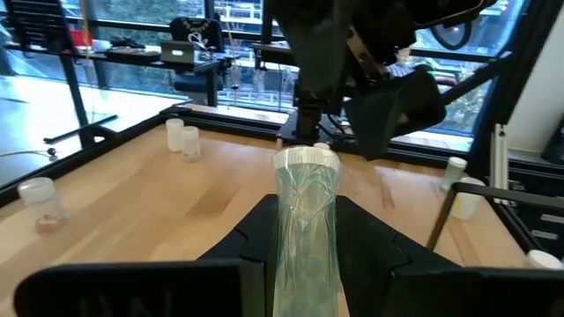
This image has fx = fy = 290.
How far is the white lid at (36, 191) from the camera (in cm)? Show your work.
Physical span ~ 2.8 cm
Edges: (33, 179), (40, 201)
Apparent span = sqrt((40 - 33)**2 + (201 - 179)**2) = 23 px
Depth = focal length * physical span / apparent span = 290 * 2.8 / 23 = 35.3 cm
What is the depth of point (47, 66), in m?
3.513
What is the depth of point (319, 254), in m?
0.095
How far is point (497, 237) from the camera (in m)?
0.421
